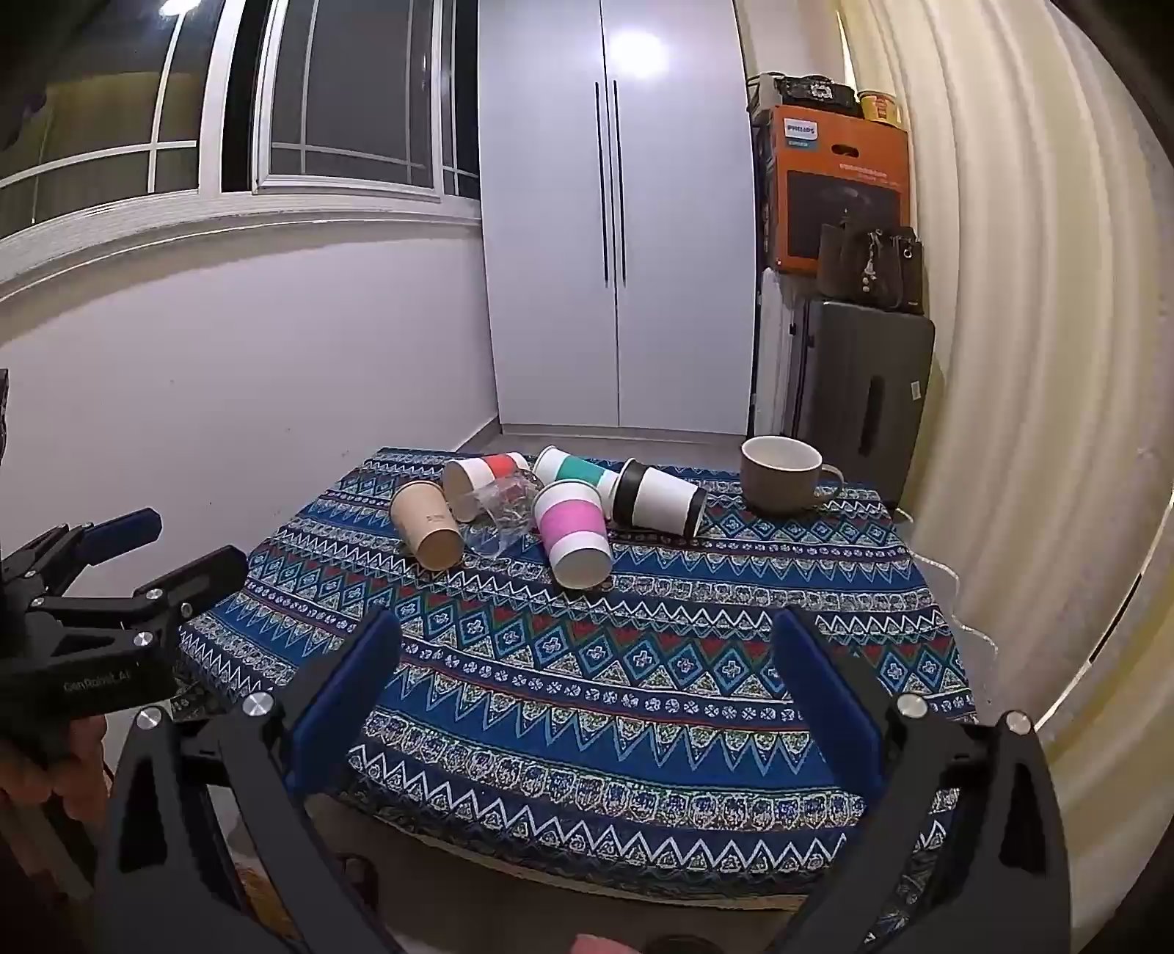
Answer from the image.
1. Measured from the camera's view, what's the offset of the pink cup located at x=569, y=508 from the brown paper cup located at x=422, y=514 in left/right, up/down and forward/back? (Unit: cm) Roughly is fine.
right by 15, up by 1, back by 1
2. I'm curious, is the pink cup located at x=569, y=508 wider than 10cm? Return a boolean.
false
